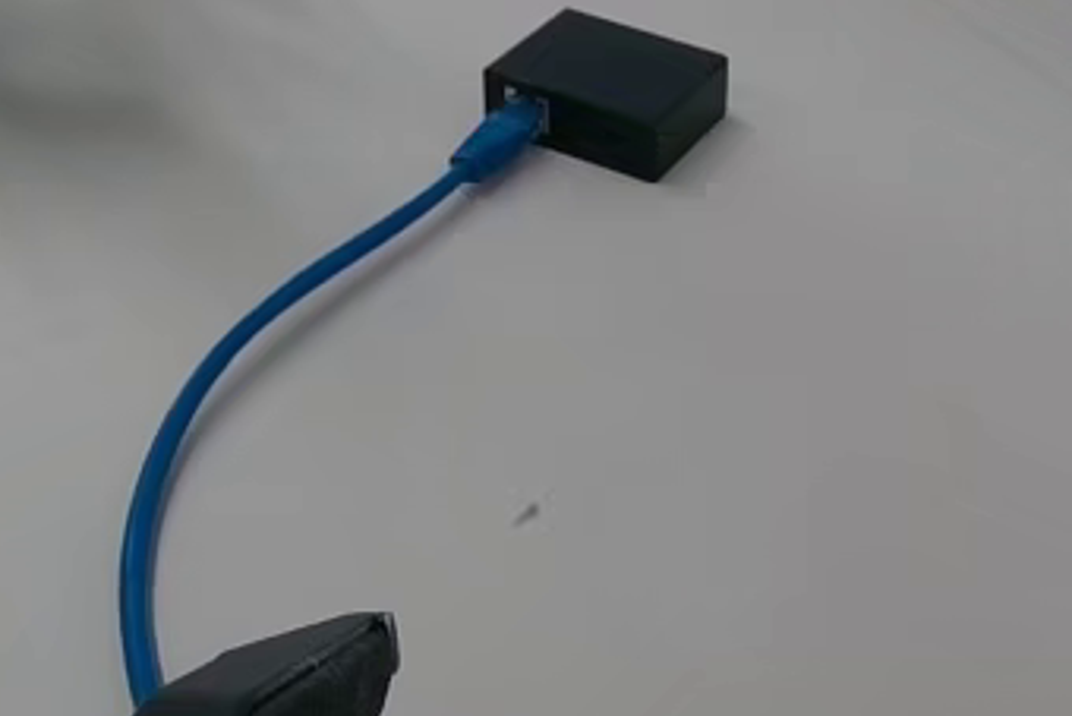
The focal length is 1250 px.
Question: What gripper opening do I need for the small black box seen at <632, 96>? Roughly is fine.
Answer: Approximately 6cm.

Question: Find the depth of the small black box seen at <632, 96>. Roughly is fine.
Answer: 33cm or so.

